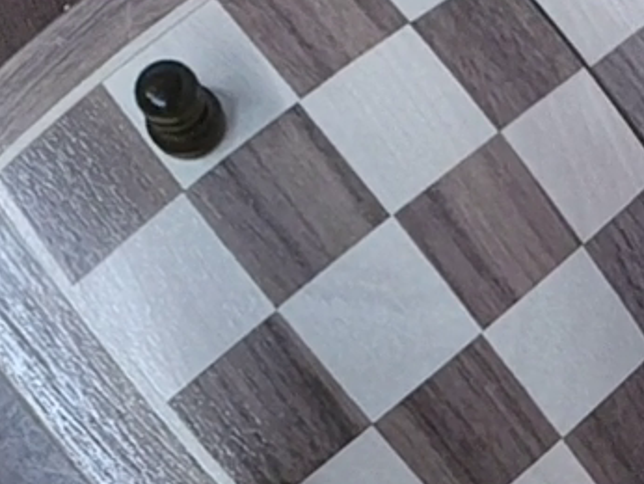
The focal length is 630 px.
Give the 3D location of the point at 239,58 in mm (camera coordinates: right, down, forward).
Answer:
(-18, -39, 129)

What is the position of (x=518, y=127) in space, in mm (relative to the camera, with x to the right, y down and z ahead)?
(42, -25, 131)

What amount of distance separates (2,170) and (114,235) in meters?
0.031

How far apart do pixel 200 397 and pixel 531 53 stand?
4.06 inches

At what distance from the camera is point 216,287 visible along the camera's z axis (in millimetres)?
126

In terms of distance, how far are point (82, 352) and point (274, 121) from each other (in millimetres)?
62

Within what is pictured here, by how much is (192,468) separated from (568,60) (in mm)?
121

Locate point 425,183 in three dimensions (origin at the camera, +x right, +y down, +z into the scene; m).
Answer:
(0.021, -0.012, 0.129)

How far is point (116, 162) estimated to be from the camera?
127 mm

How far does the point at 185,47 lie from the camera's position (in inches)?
5.08

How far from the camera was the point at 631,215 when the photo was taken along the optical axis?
0.429 feet

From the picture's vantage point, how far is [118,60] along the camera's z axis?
0.421 feet

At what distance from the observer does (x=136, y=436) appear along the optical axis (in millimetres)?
123

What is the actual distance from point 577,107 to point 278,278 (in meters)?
0.076

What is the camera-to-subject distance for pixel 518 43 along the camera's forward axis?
0.132 metres

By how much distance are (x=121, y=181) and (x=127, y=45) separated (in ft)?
0.098

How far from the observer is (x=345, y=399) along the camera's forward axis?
125 millimetres

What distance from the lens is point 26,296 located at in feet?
0.408
